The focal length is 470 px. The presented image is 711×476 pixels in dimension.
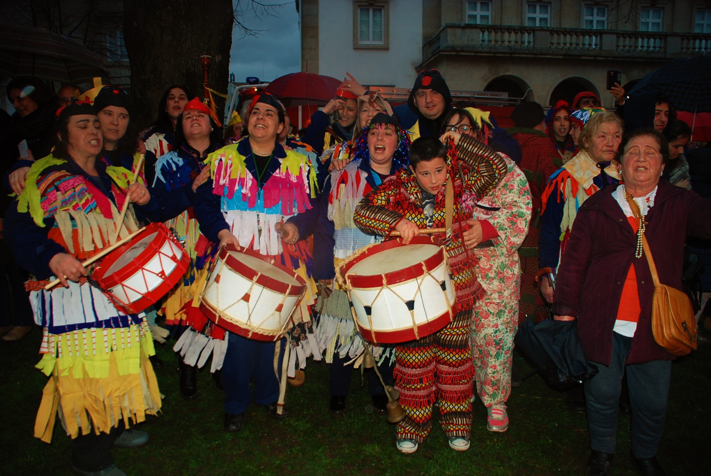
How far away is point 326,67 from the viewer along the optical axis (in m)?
19.4

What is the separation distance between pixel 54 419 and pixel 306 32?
19.1m

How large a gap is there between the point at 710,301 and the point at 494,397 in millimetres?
3737

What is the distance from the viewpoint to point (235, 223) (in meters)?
3.10

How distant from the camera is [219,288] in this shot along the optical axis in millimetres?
2562

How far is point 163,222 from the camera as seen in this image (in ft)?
10.4

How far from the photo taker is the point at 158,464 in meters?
2.78

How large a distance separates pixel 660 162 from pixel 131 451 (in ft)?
11.5

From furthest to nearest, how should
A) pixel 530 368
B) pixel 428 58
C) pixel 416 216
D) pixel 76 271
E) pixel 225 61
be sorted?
pixel 428 58 → pixel 225 61 → pixel 530 368 → pixel 416 216 → pixel 76 271

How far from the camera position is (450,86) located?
754 inches

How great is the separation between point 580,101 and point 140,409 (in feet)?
18.4

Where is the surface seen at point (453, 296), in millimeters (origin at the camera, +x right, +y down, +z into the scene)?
(532, 321, 2549)

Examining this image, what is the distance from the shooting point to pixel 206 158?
10.6 ft

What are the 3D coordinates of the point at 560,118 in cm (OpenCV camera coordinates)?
(227, -133, 518)

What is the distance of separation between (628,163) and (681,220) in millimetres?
392

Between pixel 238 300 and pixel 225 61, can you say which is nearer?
pixel 238 300

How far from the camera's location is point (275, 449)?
2.94m

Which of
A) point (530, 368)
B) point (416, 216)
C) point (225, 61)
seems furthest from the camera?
point (225, 61)

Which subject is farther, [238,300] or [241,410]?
[241,410]

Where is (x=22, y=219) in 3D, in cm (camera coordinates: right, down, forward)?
(-168, -10, 236)

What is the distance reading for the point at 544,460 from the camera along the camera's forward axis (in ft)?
9.18

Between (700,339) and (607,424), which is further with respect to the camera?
(700,339)

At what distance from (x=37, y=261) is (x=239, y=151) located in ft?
4.54
